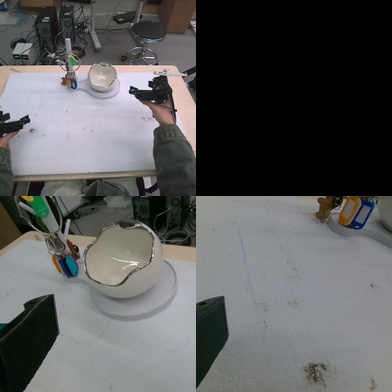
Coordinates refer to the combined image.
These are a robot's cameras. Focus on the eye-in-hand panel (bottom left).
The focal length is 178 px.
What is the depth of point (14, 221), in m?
2.141
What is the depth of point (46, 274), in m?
0.441
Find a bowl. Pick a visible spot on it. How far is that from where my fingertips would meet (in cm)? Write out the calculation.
Where the fingertips would meet: pixel (136, 304), depth ≈ 11.2 cm
Bowl: pixel (125, 262), depth ≈ 34.6 cm
Ahead = object depth - fingertip depth = 34.6 - 11.2 = 23.4 cm
Right of the fingertips ≈ -0.3 cm
Down from the fingertips ≈ -6.7 cm
Distance = √(ahead² + right² + down²) = √(23.4² + (-0.3)² + (-6.7)²) = 24.3 cm
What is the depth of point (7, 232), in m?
1.698
